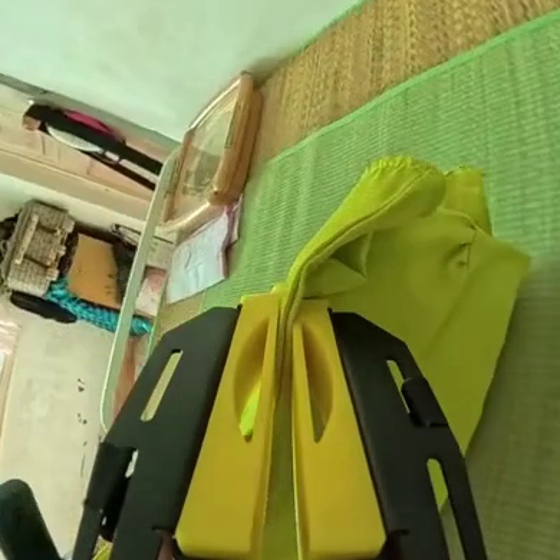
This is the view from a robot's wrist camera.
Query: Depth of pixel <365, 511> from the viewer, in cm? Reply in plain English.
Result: The distance from the camera to pixel <365, 511> is 6 cm.
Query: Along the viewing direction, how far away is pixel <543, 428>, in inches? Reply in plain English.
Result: The camera is separated from pixel <543, 428> by 9 in.
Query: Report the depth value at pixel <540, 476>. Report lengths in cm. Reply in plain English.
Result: Pixel <540, 476> is at a depth of 22 cm.
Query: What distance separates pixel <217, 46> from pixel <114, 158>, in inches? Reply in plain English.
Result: A string stretched from pixel <217, 46> to pixel <114, 158> would measure 24 in.
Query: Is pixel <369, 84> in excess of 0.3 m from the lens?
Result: Yes.
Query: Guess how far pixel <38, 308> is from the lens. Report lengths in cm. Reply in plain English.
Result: The z-distance from the camera to pixel <38, 308> is 246 cm.
